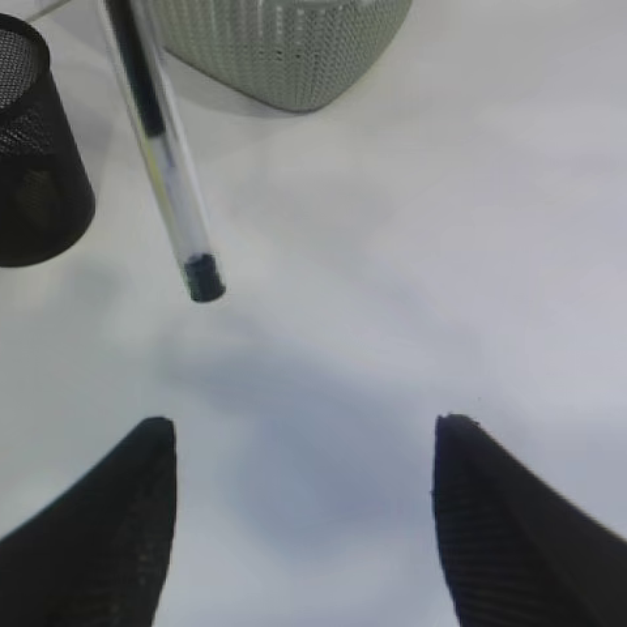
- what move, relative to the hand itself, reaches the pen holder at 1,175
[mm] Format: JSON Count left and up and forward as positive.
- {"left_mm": 141, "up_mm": 14, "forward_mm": 202}
